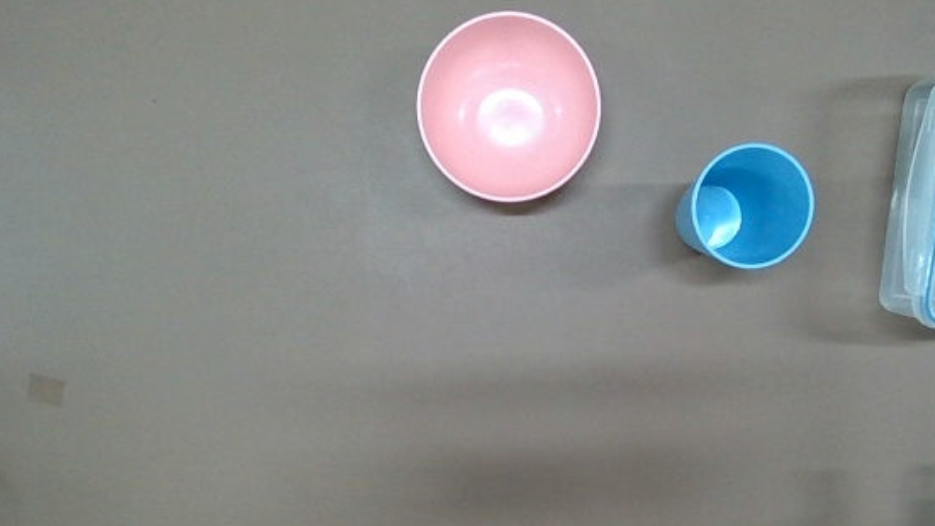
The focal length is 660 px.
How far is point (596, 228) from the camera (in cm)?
54.6
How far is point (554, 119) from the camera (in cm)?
51.5
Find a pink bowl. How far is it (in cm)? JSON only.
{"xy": [509, 104], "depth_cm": 51.8}
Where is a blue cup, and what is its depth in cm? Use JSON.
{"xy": [747, 211], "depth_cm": 53.0}
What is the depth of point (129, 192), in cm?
53.7
